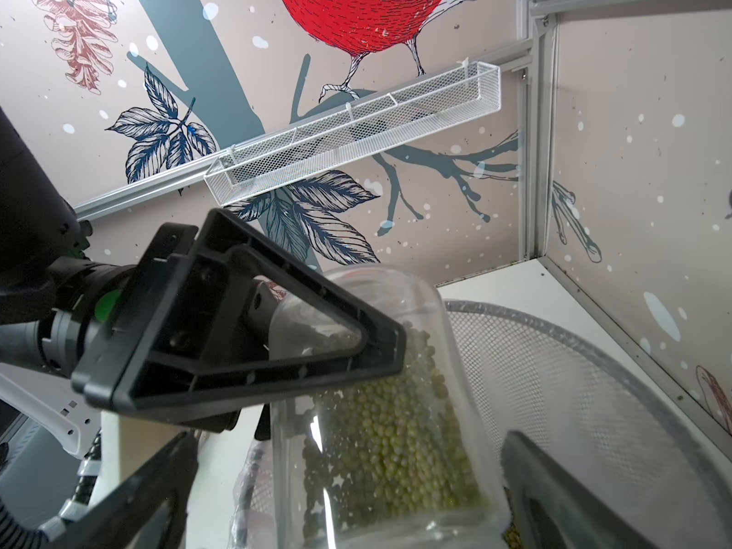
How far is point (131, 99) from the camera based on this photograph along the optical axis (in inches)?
18.97

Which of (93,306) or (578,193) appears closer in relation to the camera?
(93,306)

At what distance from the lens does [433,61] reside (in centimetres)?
51.0

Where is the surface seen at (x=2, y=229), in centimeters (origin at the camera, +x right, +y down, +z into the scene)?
(-14.0, -1.6, 10.9)

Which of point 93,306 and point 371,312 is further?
point 93,306

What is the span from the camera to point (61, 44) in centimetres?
43.6

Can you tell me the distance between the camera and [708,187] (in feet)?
1.139

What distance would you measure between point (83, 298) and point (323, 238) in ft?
1.746

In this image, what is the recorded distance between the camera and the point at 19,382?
1.106 ft

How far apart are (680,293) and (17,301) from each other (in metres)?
0.617

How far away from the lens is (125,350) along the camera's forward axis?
90mm

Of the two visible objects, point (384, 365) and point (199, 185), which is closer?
point (384, 365)

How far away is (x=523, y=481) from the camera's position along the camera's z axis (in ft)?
0.283

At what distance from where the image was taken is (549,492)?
0.076 metres

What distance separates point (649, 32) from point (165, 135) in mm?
682

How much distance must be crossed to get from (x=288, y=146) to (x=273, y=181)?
2.44 inches

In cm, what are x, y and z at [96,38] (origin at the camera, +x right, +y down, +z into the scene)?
(-41.0, -33.4, 43.8)
